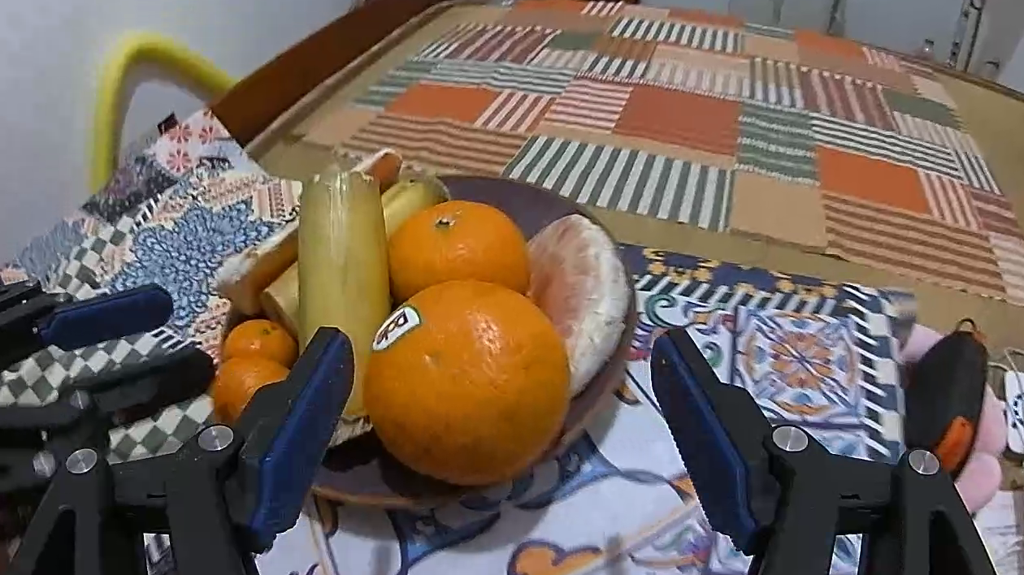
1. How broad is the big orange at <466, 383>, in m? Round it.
about 0.06 m
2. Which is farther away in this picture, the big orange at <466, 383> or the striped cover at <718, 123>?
the striped cover
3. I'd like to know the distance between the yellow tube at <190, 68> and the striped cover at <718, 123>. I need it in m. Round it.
about 1.34 m
